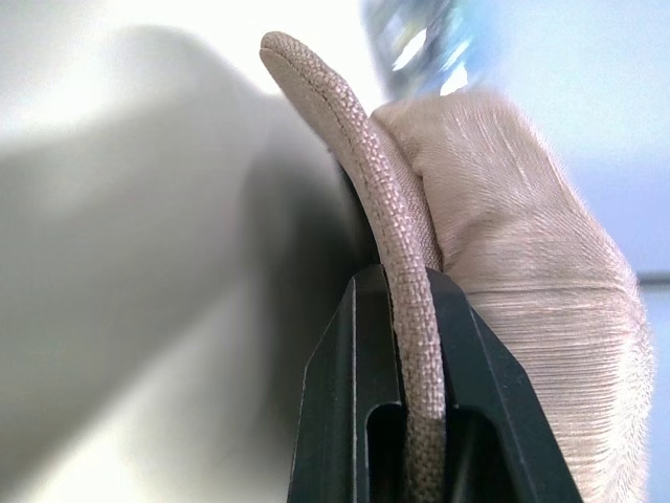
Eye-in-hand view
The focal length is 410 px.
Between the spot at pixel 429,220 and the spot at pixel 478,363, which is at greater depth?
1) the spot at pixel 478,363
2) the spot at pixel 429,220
2) the spot at pixel 429,220
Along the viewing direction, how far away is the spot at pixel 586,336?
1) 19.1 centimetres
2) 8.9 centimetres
2) 8.9 centimetres
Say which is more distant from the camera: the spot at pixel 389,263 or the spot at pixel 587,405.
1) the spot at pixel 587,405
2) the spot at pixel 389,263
1) the spot at pixel 587,405
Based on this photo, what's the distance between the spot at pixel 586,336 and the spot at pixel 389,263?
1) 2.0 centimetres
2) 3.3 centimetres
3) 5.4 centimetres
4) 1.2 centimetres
3) 5.4 centimetres
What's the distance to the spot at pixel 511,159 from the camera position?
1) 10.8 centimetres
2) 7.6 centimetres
1) 10.8 centimetres
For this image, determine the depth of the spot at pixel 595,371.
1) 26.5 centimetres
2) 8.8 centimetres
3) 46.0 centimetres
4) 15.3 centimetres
2) 8.8 centimetres
